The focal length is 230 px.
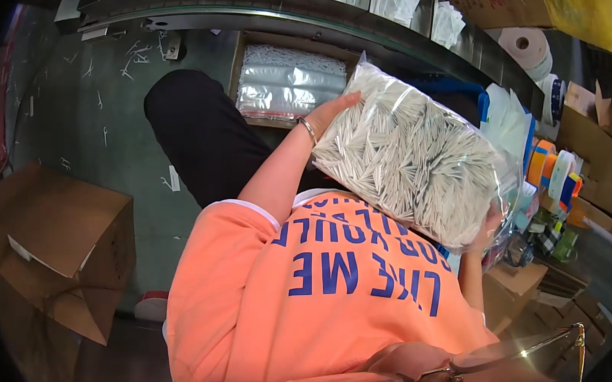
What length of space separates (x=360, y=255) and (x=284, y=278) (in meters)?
0.076

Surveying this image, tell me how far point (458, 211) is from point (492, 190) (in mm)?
79

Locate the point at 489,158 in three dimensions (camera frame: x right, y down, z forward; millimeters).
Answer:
(289, -51, 282)

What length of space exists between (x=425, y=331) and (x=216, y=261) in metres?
0.218

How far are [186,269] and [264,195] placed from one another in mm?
154

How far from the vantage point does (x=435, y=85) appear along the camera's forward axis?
0.539 metres

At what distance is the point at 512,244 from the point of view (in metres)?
0.710

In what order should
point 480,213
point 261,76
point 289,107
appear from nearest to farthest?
point 480,213 → point 261,76 → point 289,107

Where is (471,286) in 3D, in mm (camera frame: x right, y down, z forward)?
(308, 185, 331)

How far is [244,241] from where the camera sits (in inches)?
9.88

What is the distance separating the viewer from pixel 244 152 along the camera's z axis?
0.321 meters

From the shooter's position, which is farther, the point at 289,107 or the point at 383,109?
the point at 289,107

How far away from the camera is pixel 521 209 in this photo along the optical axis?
0.683m

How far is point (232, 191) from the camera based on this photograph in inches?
12.62

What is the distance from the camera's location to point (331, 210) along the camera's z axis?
35.1 cm

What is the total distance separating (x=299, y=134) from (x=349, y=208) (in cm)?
14.1

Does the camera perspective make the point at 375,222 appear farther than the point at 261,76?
No

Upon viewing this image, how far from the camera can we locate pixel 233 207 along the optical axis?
29.9cm

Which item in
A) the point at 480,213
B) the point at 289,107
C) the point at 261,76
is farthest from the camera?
the point at 289,107

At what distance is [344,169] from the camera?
375mm

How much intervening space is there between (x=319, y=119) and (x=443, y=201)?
0.243 m

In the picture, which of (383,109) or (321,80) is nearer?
(383,109)

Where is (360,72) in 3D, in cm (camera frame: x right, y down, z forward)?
(8.8, -19.9, 34.5)
